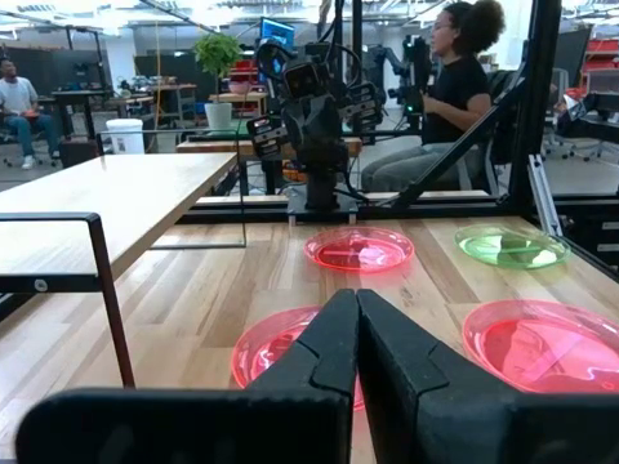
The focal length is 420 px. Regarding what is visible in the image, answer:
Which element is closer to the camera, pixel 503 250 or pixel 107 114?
pixel 503 250

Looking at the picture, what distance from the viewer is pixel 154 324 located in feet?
1.530

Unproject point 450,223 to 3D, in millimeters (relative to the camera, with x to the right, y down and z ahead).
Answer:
(254, -15, 740)

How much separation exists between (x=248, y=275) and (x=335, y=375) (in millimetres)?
523

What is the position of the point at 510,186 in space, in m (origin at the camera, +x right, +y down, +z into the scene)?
(0.369, -0.084, 0.753)

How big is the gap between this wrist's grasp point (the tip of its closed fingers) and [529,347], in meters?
0.362

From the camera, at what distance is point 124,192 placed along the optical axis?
0.419 m

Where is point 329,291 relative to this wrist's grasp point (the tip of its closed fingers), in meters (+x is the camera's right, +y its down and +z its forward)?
(0.012, 0.055, 0.413)

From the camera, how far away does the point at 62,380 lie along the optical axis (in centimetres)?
38.0

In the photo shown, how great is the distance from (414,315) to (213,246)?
0.354 m

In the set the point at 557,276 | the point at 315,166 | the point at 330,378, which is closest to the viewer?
the point at 330,378

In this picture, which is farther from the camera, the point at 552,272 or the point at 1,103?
the point at 1,103

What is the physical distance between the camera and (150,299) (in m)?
0.519

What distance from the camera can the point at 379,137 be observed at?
6.385 ft

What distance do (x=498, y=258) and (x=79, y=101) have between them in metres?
4.739

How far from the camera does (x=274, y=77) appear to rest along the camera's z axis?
1.976 feet

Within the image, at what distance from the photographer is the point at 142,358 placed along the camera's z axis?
406mm

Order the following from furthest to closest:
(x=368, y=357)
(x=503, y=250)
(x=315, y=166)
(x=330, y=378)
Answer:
(x=315, y=166)
(x=503, y=250)
(x=368, y=357)
(x=330, y=378)

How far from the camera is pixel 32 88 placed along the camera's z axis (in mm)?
4310

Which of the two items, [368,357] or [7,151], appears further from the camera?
[7,151]

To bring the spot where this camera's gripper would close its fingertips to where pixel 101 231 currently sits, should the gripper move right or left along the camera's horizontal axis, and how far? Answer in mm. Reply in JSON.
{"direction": "left", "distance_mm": 134}

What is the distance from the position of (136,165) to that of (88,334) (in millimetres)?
220

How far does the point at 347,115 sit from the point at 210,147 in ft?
3.906

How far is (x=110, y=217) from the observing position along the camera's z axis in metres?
0.342

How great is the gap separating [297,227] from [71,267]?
512mm

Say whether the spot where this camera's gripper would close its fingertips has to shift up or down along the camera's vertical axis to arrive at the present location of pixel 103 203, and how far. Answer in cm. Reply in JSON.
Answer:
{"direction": "up", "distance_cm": 4.6}

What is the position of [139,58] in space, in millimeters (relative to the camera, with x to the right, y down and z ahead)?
(-1792, -1839, 4459)
